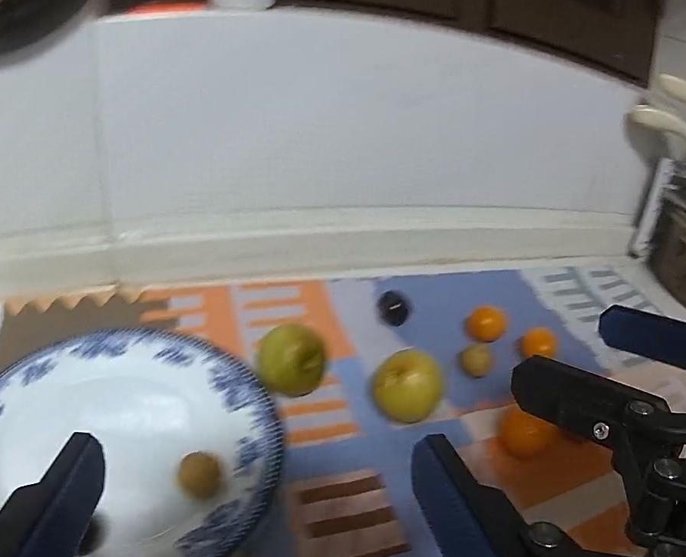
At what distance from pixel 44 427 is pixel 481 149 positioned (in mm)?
480

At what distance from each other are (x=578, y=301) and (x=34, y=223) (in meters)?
0.572

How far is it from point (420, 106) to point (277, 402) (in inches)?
12.06

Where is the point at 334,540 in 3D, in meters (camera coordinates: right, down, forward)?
(0.000, 0.141, 0.229)

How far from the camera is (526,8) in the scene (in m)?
0.480

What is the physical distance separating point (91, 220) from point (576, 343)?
0.476m

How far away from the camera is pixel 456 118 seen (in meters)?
0.457

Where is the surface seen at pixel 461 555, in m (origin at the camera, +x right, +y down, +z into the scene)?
(0.027, 0.055, 0.082)

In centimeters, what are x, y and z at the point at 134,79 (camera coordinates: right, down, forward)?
(-16.2, -16.7, 33.4)

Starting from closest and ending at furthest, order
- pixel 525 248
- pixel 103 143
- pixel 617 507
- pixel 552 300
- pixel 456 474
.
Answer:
pixel 456 474, pixel 617 507, pixel 103 143, pixel 552 300, pixel 525 248

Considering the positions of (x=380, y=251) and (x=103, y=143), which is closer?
(x=103, y=143)

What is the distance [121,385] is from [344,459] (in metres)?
0.162

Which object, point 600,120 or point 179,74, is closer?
point 179,74

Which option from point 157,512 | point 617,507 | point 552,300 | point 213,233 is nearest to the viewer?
point 157,512

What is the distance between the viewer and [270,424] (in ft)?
0.918

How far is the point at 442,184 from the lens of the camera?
493mm

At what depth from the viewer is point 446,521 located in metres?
0.092

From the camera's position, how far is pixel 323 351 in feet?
1.045

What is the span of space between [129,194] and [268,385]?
0.710ft

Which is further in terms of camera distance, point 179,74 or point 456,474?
point 179,74

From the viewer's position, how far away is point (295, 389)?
308 mm

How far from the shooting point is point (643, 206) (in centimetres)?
63.7

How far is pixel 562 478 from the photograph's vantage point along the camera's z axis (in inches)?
11.10
